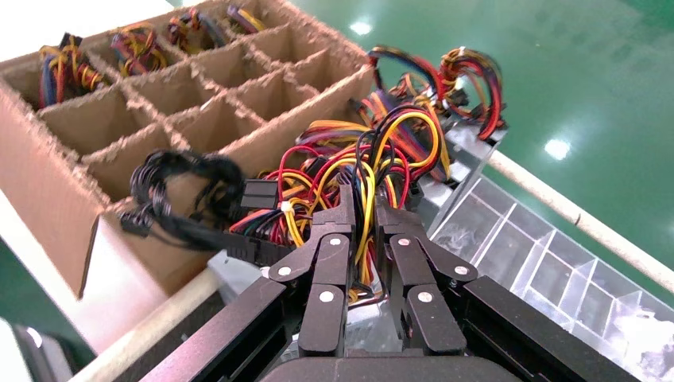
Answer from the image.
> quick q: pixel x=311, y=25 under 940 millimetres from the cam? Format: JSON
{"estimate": true}
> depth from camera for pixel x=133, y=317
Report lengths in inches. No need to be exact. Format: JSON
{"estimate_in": 19}
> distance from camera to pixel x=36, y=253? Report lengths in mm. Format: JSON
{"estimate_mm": 514}
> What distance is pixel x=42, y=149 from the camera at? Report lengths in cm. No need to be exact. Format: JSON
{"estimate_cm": 34}
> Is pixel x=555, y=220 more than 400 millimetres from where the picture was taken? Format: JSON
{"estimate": true}
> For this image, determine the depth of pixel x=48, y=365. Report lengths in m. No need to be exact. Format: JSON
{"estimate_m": 0.90}
